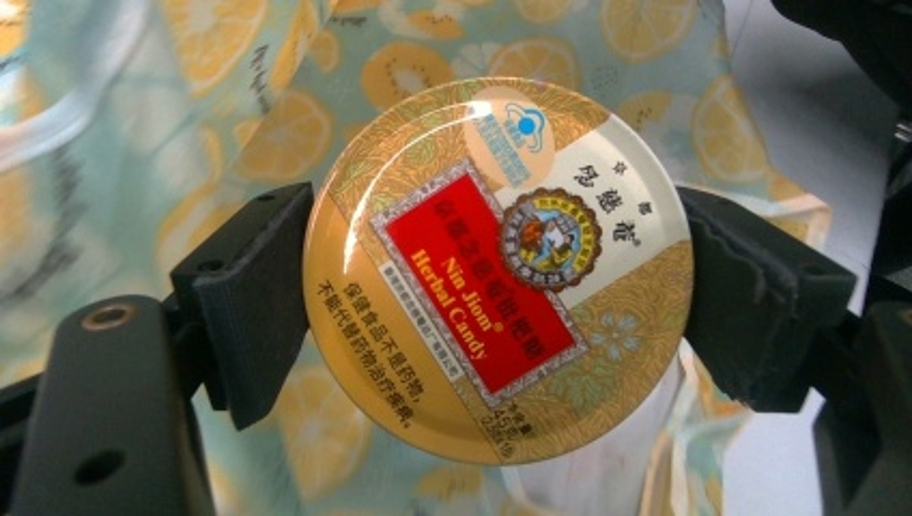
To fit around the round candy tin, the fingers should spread 6 cm.
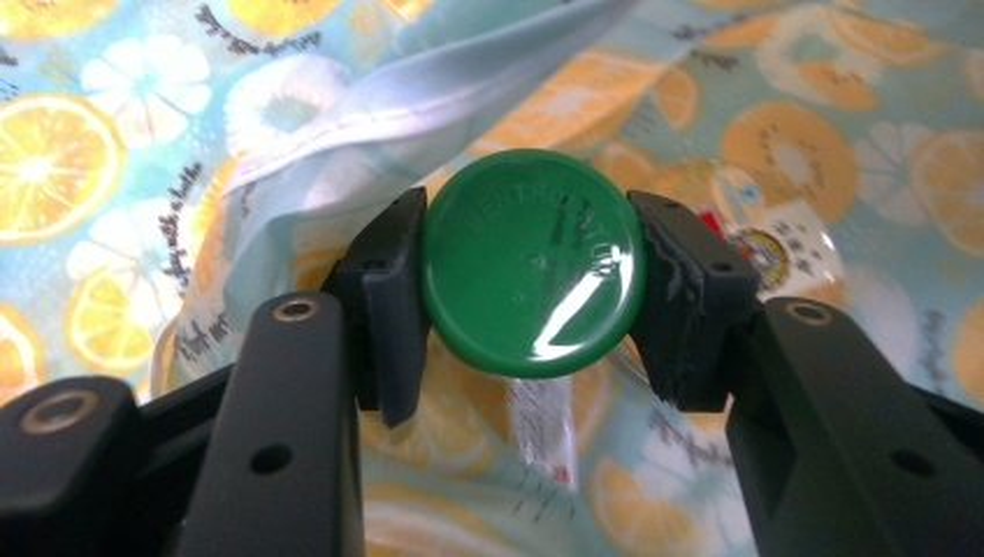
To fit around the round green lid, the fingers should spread 4 cm.
